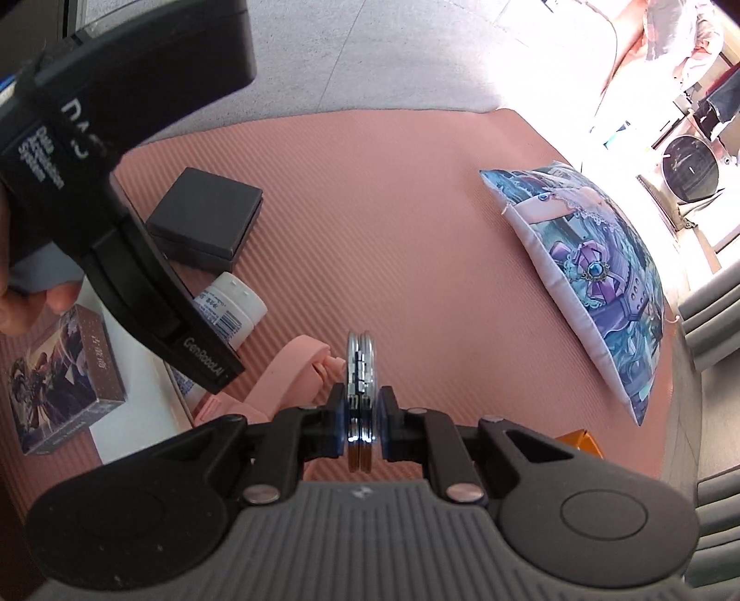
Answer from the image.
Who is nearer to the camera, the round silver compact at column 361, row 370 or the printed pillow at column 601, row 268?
The round silver compact
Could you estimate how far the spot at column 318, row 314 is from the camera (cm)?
29.3 centimeters
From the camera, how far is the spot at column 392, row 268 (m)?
0.349 meters
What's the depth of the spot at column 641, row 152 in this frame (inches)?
63.1 inches
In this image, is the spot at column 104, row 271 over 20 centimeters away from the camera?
No
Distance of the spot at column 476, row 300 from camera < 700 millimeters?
Yes
